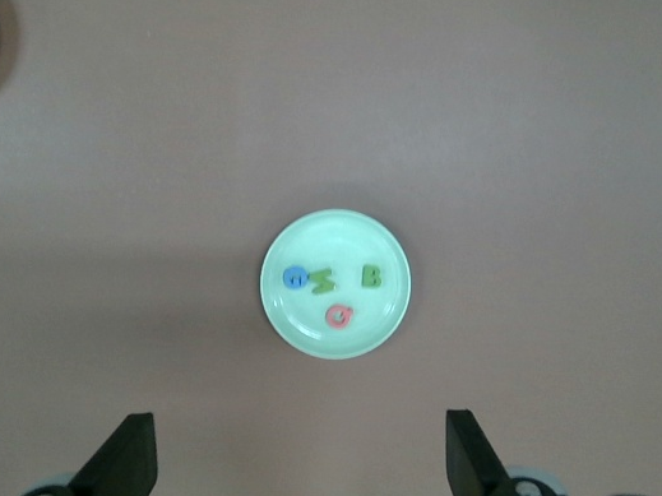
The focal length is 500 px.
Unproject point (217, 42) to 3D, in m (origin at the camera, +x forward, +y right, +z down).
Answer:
(0.638, -0.148, -0.268)

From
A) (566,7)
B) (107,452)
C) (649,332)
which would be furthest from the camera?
(649,332)

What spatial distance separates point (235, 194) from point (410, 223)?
0.782ft

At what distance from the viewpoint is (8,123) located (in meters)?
0.65

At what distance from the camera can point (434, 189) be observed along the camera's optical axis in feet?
2.17

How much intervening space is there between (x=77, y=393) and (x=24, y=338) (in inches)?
4.14

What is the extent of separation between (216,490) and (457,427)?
683 mm

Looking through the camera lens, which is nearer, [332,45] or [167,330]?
[332,45]

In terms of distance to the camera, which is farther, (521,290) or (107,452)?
(521,290)

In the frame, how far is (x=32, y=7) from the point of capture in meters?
0.63

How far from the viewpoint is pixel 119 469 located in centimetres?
12.4

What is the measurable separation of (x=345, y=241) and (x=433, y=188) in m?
0.14

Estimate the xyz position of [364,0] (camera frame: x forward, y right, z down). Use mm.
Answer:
(631, 43, -321)

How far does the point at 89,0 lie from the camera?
63.2 centimetres

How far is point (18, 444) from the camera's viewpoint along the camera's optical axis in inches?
27.79

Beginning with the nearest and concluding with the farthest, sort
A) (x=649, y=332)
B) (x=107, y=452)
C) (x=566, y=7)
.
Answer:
(x=107, y=452)
(x=566, y=7)
(x=649, y=332)

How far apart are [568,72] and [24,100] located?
720 mm

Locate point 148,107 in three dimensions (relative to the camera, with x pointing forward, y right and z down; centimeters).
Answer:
(64.9, -24.1, -18.6)

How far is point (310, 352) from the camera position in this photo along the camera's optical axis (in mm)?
667

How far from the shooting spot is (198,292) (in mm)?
679

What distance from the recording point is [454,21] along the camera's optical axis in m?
0.63

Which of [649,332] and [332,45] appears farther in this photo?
[649,332]

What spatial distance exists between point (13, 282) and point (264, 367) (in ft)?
1.20
